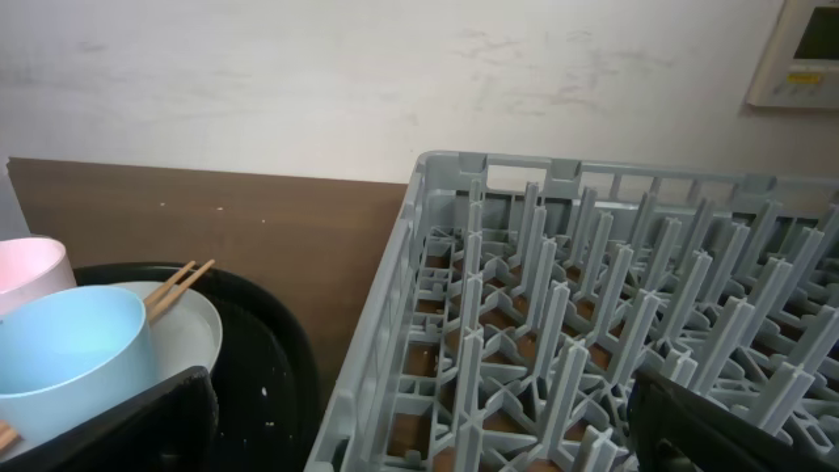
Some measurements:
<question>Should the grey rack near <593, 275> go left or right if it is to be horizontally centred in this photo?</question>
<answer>left</answer>
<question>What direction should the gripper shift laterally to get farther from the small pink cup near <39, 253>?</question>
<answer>right</answer>
